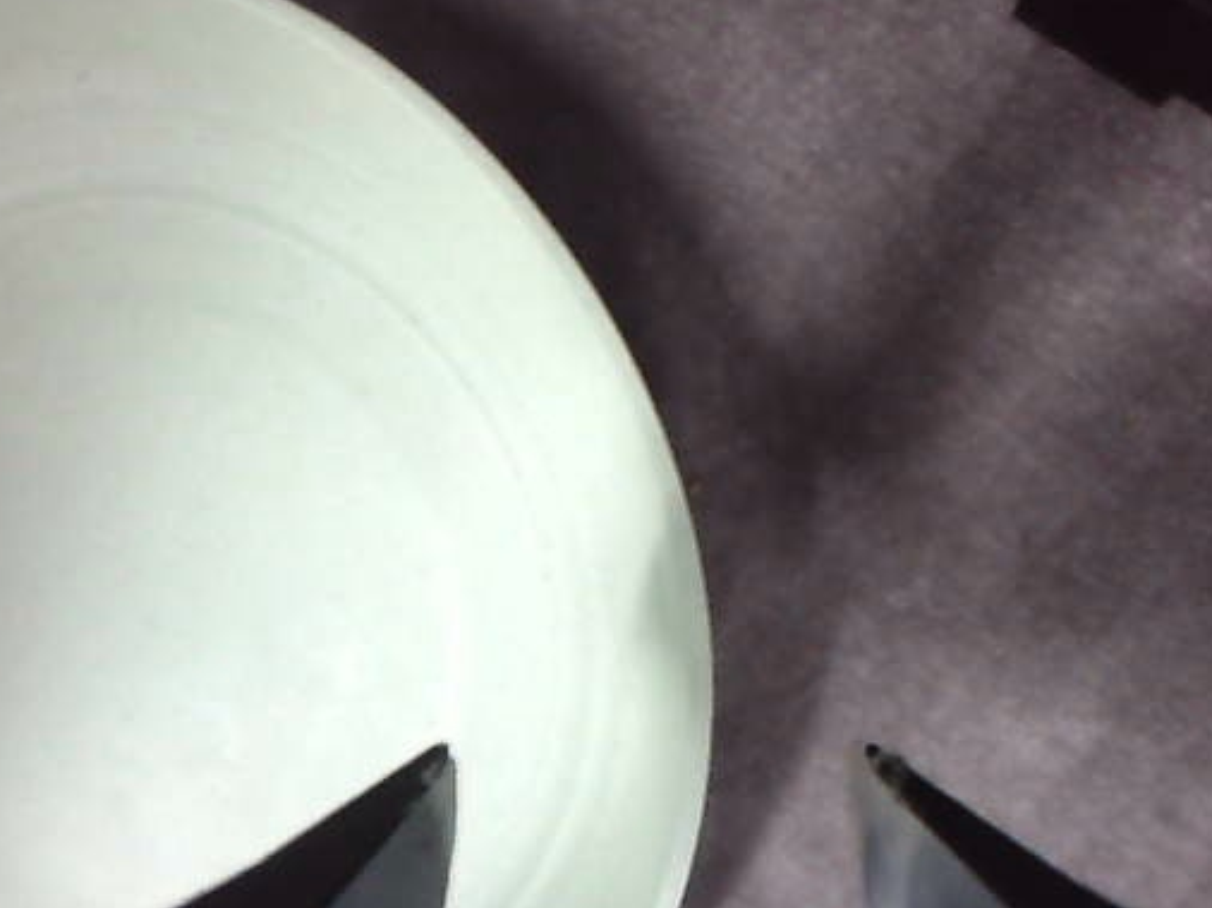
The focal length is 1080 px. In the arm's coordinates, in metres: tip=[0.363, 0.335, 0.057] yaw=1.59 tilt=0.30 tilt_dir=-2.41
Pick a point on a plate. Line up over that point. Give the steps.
Plate: pixel (286, 489)
Spot straight below the gripper: (695, 728)
Offset right in the picture ≈ -0.072 m
Offset up in the picture ≈ 0.030 m
Picture right, in the arm's axes = (cos(yaw), sin(yaw)) = (cos(1.59), sin(1.59)) = (-0.019, 1.000)
Picture up, in the arm's axes = (-sin(yaw), cos(yaw)) = (-1.000, -0.019)
Move = offset right * picture right + offset up * picture up = -0.072 * (-0.019, 1.000) + 0.030 * (-1.000, -0.019) = (-0.029, -0.073) m
Goal = tip + move = (0.363, 0.335) + (-0.029, -0.073) = (0.334, 0.262) m
Distance to move = sqrt((-0.029)^2 + (-0.073)^2) = 0.079 m
Lined up already (within 0.02 m)? 0.079 >= 0.02, so no
